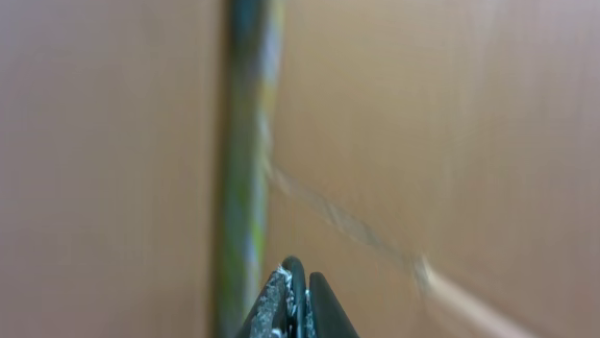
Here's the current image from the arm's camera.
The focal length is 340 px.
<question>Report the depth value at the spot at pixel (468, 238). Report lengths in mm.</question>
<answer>Approx. 209 millimetres.</answer>
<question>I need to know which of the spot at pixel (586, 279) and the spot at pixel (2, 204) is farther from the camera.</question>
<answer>The spot at pixel (2, 204).</answer>
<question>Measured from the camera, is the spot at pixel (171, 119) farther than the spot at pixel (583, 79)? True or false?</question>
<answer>True.</answer>
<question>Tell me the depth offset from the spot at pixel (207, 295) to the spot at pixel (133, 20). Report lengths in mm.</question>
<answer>Approx. -122 millimetres.</answer>
